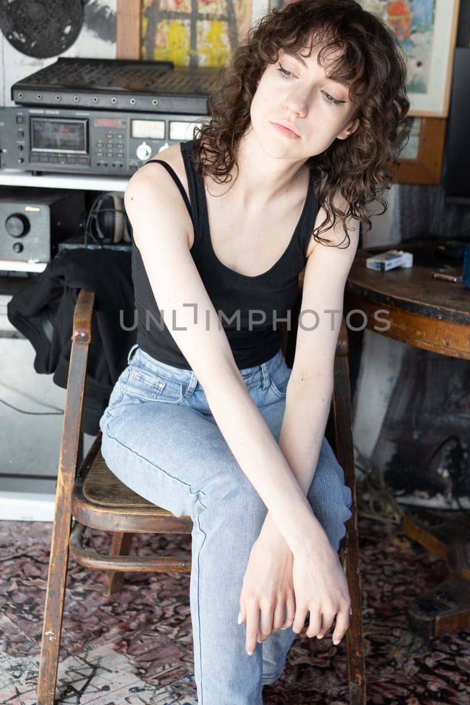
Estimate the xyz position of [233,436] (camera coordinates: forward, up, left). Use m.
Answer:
(1.30, -0.13, 0.00)

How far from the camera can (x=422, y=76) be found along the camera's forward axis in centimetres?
227

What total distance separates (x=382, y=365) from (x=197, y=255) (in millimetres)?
1200

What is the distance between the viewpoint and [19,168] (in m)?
2.05

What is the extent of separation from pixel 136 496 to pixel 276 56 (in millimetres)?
802

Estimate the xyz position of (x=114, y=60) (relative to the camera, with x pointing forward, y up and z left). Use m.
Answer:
(2.26, 0.82, 0.34)

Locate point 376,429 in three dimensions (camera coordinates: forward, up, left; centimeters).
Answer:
(255, -24, -44)

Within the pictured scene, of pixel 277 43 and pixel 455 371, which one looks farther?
pixel 455 371

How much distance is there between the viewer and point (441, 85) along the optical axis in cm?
228

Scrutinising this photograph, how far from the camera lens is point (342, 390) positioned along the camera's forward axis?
5.42 feet

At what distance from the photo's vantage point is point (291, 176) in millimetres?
1515

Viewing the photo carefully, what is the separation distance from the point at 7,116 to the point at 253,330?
934mm

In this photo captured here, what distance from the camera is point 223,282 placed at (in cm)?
148

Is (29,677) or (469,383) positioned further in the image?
(469,383)

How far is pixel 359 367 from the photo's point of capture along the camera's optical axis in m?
2.52

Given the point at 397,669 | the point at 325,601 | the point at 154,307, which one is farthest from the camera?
the point at 397,669

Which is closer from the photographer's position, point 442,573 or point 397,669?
point 397,669

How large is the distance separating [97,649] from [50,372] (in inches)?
24.9

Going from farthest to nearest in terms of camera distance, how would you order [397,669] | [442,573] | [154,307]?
[442,573] → [397,669] → [154,307]

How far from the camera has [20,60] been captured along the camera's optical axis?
2364 mm

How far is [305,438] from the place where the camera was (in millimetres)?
1404

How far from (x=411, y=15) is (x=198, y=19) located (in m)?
0.60

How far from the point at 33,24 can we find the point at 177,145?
3.55 feet
